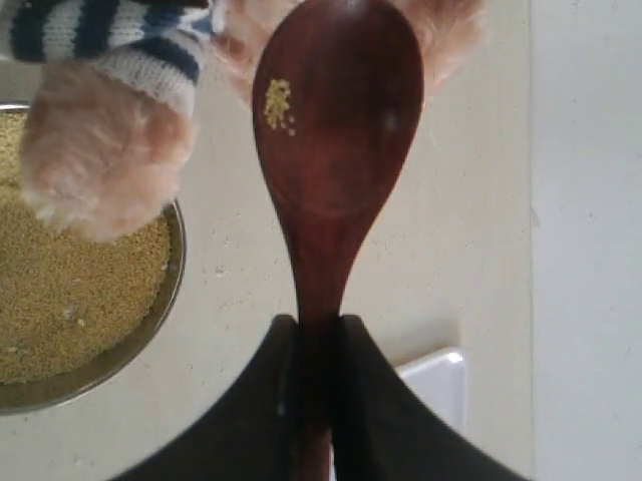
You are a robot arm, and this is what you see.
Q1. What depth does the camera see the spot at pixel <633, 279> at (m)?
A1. 0.501 meters.

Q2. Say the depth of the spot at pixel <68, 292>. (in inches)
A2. 9.9 inches.

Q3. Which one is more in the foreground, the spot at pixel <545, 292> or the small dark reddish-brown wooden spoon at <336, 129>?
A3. The small dark reddish-brown wooden spoon at <336, 129>.

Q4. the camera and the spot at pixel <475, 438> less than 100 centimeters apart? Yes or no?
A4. Yes.

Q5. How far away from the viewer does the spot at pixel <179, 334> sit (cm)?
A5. 33.3 centimeters.

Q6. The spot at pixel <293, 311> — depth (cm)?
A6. 38.8 centimeters.

